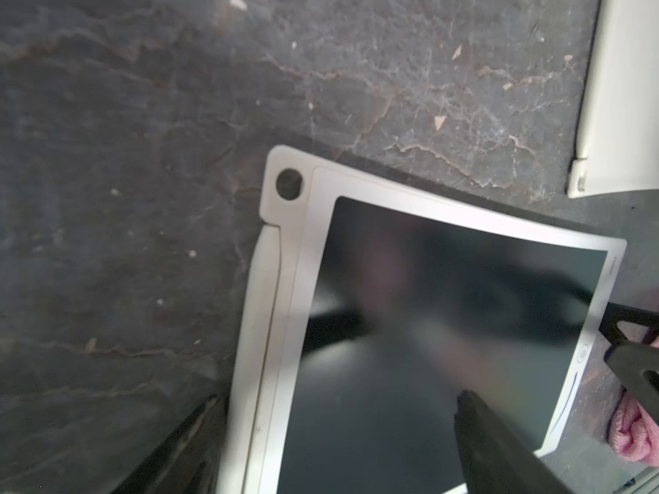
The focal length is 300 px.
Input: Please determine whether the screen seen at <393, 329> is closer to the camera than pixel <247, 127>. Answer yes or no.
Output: no
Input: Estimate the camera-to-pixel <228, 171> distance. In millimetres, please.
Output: roughly 83 millimeters
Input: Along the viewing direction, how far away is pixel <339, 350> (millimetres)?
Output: roughly 108 millimeters
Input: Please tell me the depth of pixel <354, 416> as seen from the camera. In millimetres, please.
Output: roughly 118 millimeters
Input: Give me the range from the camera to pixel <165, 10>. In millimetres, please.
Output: roughly 70 millimeters
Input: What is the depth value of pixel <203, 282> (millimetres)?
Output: roughly 86 millimeters
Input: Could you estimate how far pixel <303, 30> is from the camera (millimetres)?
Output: roughly 85 millimeters
